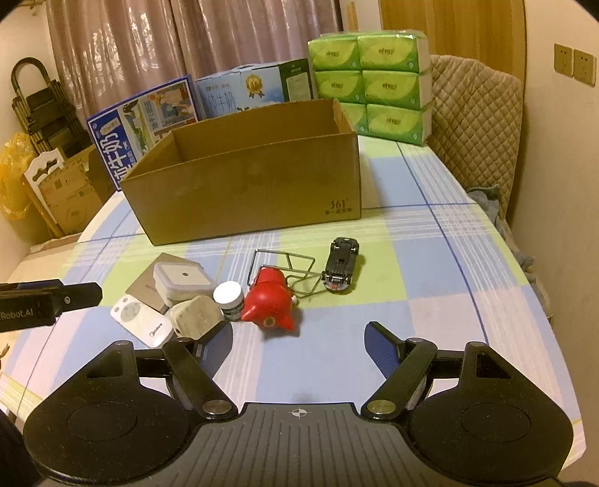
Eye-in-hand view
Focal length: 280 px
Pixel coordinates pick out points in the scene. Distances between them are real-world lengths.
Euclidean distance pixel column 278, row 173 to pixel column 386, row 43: 388mm.
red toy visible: 1.
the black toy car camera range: 305mm.
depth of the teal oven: Teal oven not visible.
